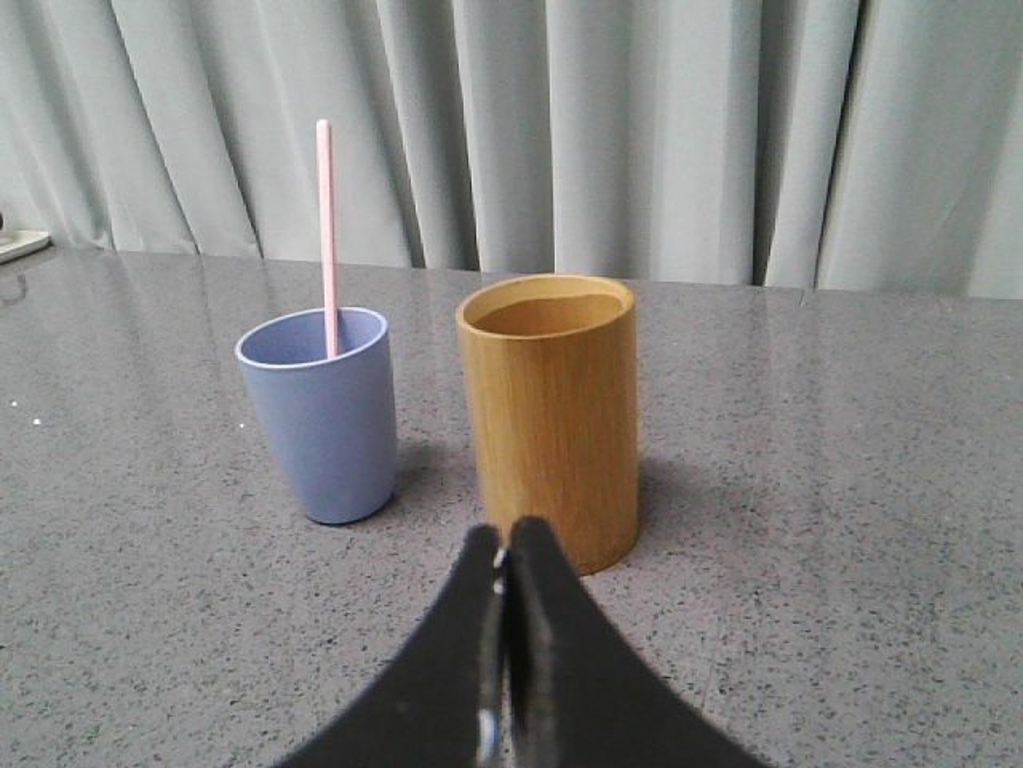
* **the blue cup at (x=325, y=412) aperture needed (centimetres):** 6.9
* **the blue cup at (x=325, y=412) real-world length (centimetres):** 11.8
* **the blue cup at (x=325, y=412) distance to camera (centimetres):** 39.4
